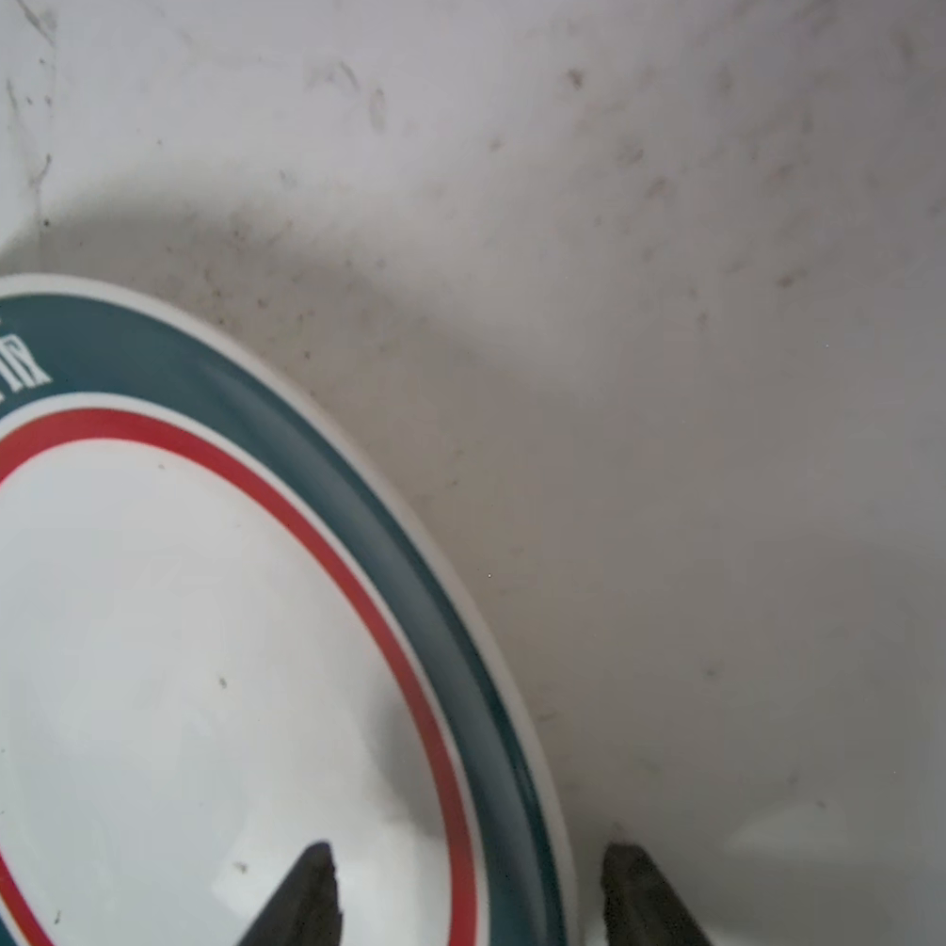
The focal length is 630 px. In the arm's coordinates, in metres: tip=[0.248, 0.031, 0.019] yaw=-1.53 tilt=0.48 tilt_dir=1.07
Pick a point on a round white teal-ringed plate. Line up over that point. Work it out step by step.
Round white teal-ringed plate: at (156, 663)
Where the gripper would land: (461, 870)
Offset right in the image ≈ -0.066 m
Offset up in the image ≈ 0.018 m
Image right, in the arm's axes = (cos(yaw), sin(yaw)) = (cos(-1.53), sin(-1.53)) = (0.041, -0.999)
Image up, in the arm's axes = (-sin(yaw), cos(yaw)) = (0.999, 0.041)
Move = offset right · image right + offset up · image up = -0.066 · (0.041, -0.999) + 0.018 · (0.999, 0.041) = (0.015, 0.067) m
Target = tip + move = (0.248, 0.031) + (0.015, 0.067) = (0.263, 0.098) m
Length of the move = √(0.015² + 0.067²) = 0.069 m
Lined up to begin with (within 0.02 m)? 0.069 ≥ 0.02, so no
